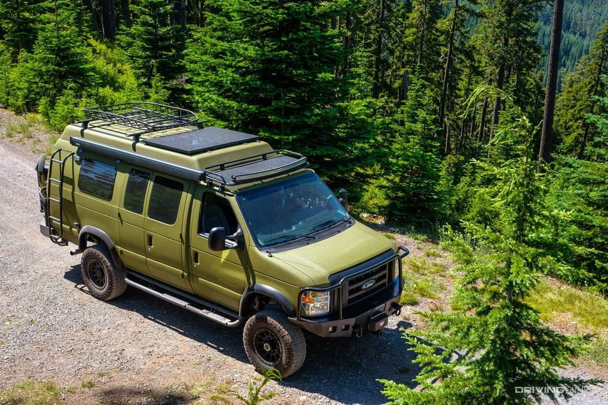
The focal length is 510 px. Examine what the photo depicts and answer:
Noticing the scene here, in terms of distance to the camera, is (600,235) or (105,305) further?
(600,235)

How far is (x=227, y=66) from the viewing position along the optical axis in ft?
45.7

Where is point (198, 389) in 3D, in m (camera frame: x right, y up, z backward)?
(-1.37, -2.41, -6.65)

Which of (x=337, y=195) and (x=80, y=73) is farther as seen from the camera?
(x=80, y=73)

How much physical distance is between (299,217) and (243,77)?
22.2ft

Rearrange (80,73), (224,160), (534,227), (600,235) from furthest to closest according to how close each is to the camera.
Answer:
(80,73)
(600,235)
(224,160)
(534,227)

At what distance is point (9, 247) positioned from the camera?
10.5 meters

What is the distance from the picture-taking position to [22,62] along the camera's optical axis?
71.7 feet

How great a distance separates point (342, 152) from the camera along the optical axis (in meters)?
13.8

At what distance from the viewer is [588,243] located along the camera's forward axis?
12031 millimetres

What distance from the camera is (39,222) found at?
11.8 m

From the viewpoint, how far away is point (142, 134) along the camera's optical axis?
8688 mm

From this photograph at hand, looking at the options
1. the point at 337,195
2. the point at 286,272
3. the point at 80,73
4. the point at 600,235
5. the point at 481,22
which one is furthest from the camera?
the point at 481,22

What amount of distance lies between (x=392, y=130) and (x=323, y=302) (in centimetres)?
2066

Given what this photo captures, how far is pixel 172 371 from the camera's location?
7051 millimetres

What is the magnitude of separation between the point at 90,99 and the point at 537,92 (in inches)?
1904

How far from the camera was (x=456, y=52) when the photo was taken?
39656mm

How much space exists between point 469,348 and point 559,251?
1.07 meters

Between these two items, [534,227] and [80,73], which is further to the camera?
[80,73]

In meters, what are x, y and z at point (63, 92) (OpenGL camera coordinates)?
(-9.08, 4.13, -19.42)

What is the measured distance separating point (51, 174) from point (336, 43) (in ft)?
24.3

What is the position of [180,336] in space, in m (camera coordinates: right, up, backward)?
(-1.89, -2.05, -7.90)

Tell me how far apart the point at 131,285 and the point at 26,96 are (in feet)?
49.7
